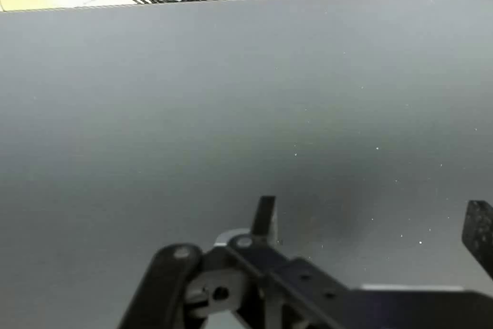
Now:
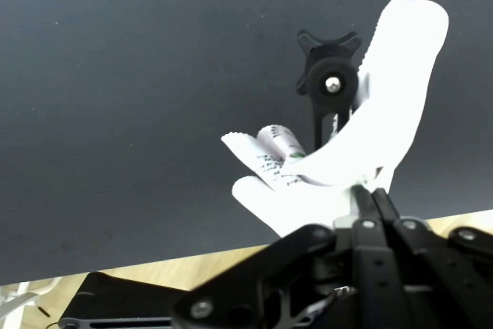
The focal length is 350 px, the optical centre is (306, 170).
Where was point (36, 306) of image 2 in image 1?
out of view
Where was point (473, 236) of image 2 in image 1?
on the gripper
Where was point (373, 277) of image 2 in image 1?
on the gripper
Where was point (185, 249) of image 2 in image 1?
out of view
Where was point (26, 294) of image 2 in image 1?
out of view
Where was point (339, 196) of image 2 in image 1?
out of view
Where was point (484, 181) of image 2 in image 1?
out of view
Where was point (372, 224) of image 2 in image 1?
on the gripper
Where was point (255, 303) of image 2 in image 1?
on the gripper
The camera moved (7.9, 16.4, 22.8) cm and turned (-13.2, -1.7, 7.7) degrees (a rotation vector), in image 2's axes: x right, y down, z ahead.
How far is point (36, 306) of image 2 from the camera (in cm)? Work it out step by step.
Same point in image 1: out of view, so can't triangulate
Depth by eye ≈ 173.3 cm
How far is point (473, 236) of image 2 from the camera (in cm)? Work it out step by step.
Same point in image 1: it moves with the camera, so can't triangulate
Depth by eye ≈ 11.9 cm
